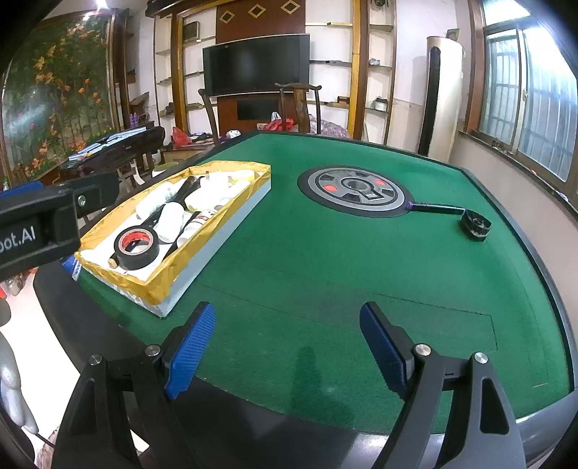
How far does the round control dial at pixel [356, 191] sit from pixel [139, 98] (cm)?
350.1
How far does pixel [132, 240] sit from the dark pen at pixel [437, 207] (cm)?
49.0
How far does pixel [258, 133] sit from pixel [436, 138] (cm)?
165.0
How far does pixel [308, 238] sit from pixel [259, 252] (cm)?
6.4
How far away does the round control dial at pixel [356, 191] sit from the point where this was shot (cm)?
39.0
